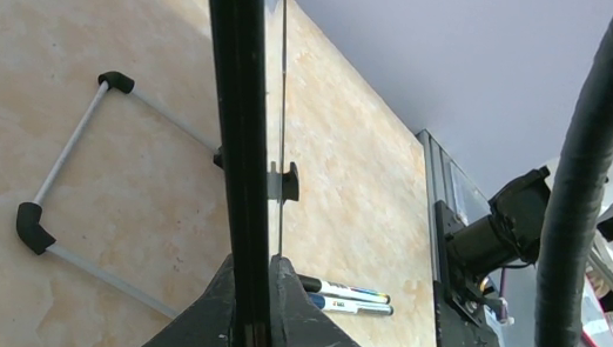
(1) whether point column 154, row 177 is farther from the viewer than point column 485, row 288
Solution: no
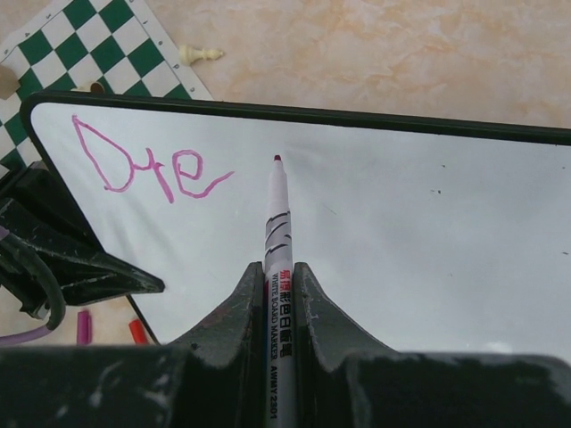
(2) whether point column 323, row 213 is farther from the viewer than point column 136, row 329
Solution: no
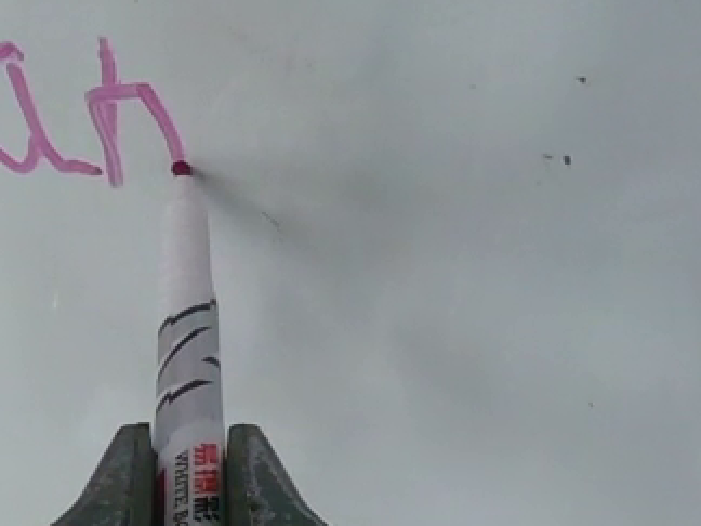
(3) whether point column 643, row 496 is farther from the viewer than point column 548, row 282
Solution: yes
